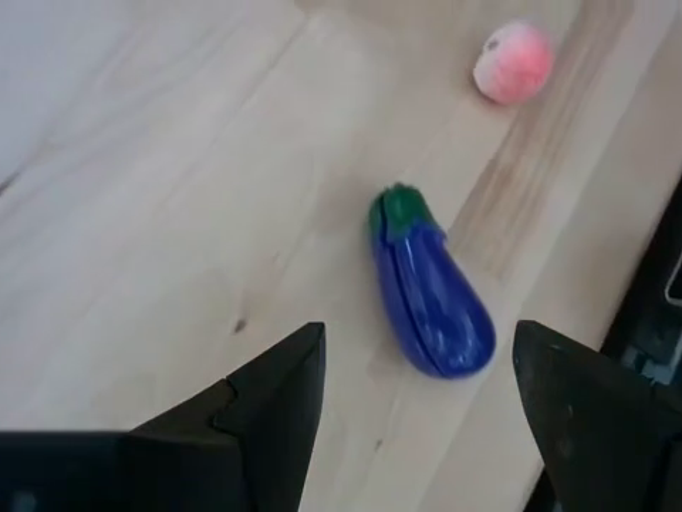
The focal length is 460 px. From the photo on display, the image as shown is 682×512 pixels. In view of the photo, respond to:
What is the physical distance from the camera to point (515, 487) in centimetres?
19.3

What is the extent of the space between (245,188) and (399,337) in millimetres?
77

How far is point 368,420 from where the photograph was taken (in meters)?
0.176

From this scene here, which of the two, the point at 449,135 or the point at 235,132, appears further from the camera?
the point at 449,135

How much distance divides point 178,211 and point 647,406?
146mm

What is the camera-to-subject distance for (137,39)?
161 millimetres

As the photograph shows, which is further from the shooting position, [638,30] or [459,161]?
[638,30]

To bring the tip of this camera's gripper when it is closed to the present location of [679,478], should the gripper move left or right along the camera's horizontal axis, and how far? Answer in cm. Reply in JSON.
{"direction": "right", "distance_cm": 2.1}

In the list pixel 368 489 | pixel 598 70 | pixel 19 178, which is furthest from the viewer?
pixel 598 70

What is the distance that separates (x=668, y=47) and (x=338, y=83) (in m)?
0.181

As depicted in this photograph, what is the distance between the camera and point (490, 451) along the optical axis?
19.0 cm

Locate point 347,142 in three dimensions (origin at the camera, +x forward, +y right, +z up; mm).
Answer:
(179, 3, 44)

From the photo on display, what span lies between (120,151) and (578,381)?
15.2 cm

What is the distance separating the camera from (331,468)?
17.2 cm

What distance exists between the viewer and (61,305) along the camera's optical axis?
0.151 metres

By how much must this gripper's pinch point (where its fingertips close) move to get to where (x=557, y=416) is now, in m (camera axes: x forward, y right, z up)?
(-0.035, 0.019, -0.006)

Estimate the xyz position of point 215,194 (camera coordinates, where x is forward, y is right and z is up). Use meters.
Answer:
(0.166, -0.044, 0.022)

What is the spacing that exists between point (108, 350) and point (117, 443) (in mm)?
133

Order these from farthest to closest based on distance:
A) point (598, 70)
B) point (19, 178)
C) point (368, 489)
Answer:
point (598, 70) > point (368, 489) > point (19, 178)

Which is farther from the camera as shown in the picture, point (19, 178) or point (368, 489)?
point (368, 489)

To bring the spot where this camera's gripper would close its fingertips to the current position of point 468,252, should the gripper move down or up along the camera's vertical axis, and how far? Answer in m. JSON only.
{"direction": "up", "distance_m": 0.022}

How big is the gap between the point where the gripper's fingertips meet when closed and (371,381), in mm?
75

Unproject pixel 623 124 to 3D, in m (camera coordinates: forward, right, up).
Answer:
(0.217, 0.138, 0.065)

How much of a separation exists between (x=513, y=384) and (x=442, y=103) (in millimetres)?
136

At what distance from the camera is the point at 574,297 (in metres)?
0.205

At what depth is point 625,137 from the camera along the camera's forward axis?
0.218m

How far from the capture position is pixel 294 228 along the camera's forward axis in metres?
0.172
